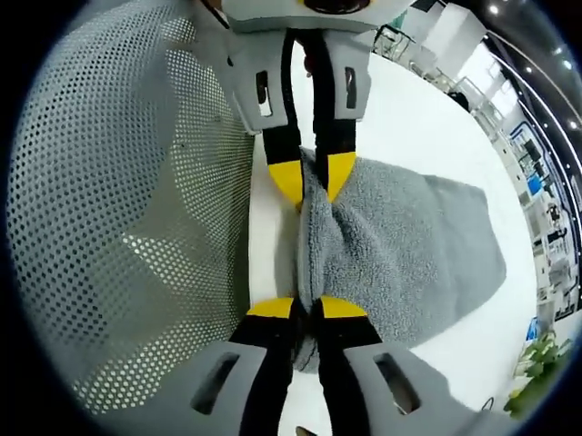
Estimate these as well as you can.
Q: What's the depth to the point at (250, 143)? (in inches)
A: 7.1 in
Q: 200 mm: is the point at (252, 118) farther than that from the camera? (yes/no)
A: No
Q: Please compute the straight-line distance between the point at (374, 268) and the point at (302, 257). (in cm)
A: 5.4 cm
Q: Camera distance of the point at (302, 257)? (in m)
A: 0.124 m
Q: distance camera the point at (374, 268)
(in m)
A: 0.129 m
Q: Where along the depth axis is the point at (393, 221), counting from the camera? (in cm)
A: 16.2 cm
